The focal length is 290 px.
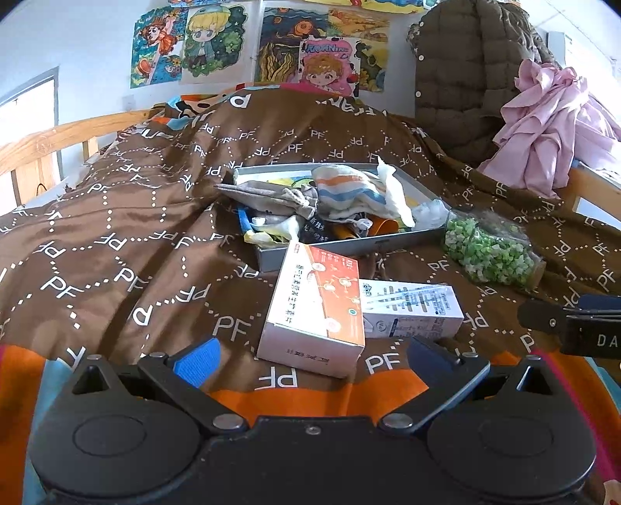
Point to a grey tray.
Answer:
(349, 249)

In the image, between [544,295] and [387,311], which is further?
[544,295]

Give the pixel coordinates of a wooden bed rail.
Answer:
(47, 144)

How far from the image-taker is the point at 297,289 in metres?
0.240

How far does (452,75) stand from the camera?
676mm

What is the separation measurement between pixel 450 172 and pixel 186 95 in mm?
940

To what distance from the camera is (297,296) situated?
23.2 cm

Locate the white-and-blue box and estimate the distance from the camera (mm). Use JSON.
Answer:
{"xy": [411, 307], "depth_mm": 271}

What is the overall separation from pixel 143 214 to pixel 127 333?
192 millimetres

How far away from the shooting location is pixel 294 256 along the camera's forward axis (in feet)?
0.919

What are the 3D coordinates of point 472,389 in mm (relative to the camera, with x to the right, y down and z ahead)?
(47, 36, 72)

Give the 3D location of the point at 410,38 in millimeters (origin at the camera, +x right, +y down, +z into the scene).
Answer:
(363, -874, 801)

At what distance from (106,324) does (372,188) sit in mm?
334

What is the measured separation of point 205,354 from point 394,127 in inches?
29.10

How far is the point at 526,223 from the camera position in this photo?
0.413 metres

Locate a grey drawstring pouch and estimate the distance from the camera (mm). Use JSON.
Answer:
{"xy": [268, 196], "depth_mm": 364}

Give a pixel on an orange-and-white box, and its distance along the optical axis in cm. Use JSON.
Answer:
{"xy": [316, 307], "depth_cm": 23.0}

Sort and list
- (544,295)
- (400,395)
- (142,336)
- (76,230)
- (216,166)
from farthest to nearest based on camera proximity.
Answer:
(216,166)
(544,295)
(76,230)
(400,395)
(142,336)

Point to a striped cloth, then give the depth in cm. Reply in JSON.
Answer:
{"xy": [349, 192], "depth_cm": 37.3}

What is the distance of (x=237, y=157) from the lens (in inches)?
21.66

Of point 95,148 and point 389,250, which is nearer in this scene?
point 389,250

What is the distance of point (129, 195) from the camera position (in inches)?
12.58

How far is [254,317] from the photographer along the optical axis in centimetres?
26.1
